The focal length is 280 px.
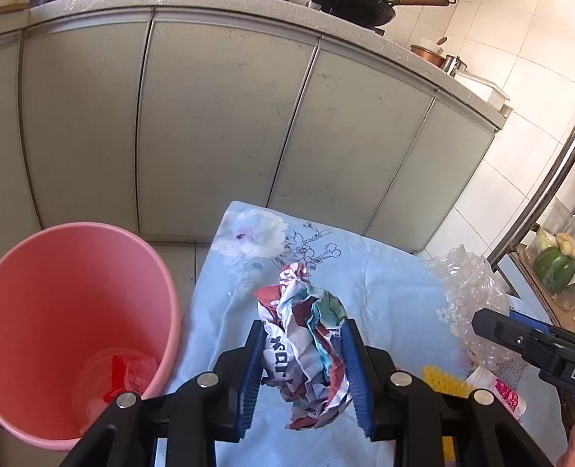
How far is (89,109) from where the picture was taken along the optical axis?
0.512m

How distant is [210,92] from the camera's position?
1.926 ft

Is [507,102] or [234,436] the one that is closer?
[234,436]

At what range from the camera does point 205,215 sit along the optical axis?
0.820m

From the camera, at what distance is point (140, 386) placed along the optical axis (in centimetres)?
29.1

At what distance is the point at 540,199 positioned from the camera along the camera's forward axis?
382 mm

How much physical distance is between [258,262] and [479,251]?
100.3cm

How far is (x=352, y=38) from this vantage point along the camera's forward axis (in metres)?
0.541

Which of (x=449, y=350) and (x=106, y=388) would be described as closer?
(x=449, y=350)

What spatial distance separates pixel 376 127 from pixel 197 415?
816 millimetres

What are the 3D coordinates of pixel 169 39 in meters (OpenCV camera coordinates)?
(-0.268, -0.439, 0.473)

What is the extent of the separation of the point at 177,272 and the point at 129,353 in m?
0.501

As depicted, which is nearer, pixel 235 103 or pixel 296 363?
pixel 296 363

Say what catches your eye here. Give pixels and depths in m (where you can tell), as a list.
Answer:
- crumpled printed paper wad (308, 345): 0.103 m
- pink bin (68, 336)
- red wrapper (129, 374): 0.302 m

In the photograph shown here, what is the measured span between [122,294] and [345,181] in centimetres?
72.0

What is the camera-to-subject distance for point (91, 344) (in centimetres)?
30.5

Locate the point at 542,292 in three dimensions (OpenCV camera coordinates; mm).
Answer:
(493, 102, 361)

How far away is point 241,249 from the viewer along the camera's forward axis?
281 millimetres
